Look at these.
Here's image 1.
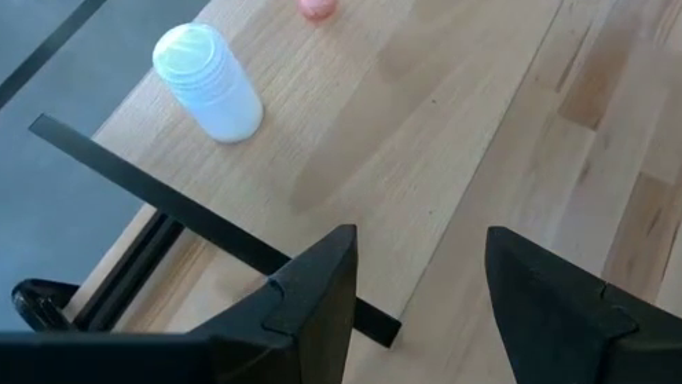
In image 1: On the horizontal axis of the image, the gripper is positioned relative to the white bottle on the right.
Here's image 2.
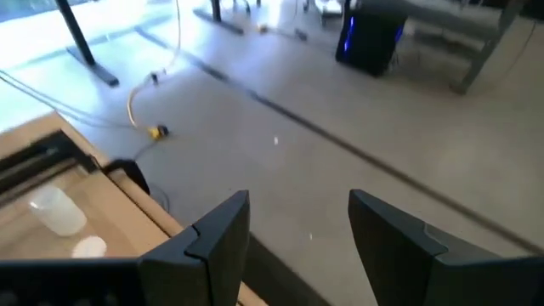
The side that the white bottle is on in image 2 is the left.
